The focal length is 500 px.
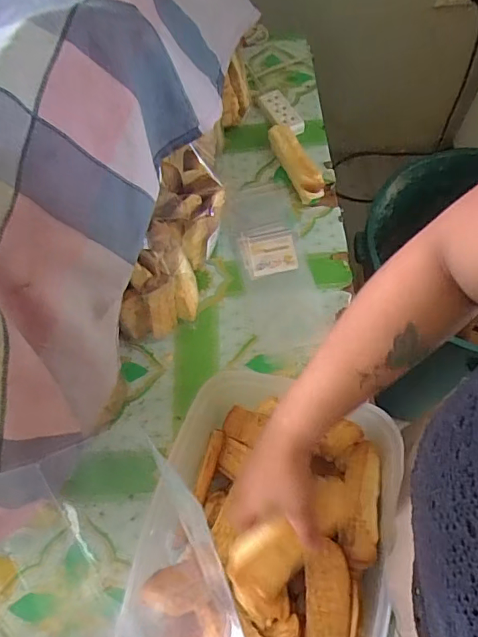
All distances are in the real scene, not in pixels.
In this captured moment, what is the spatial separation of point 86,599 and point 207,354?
338 millimetres

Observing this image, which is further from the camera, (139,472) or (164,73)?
(139,472)

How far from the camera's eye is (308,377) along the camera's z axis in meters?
0.402

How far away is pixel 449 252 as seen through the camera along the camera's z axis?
324mm

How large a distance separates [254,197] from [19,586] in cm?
63.7

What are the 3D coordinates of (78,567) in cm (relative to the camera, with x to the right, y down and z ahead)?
(-19.4, 30.1, 59.9)

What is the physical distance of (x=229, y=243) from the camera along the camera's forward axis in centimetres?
79.1

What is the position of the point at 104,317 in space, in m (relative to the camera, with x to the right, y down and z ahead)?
(-0.146, -0.001, 0.539)

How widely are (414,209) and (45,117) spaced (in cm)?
76.6

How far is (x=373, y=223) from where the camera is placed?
1021 mm

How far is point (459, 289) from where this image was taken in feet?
1.114

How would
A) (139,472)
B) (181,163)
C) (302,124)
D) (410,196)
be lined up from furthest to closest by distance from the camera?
1. (410,196)
2. (302,124)
3. (181,163)
4. (139,472)

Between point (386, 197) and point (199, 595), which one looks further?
point (386, 197)

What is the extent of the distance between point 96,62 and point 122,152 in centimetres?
8.3

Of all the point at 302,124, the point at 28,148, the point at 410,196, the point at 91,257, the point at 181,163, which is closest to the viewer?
the point at 28,148

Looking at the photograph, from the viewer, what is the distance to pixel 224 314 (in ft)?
2.435

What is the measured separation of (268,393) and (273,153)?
1.489 feet

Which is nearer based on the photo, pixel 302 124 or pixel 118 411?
pixel 118 411

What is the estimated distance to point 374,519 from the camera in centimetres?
53.7

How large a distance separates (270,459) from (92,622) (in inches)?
12.86

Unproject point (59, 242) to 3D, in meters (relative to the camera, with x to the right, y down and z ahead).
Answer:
(-0.165, -0.070, 0.457)

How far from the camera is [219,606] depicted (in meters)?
0.502

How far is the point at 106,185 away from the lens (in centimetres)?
49.6
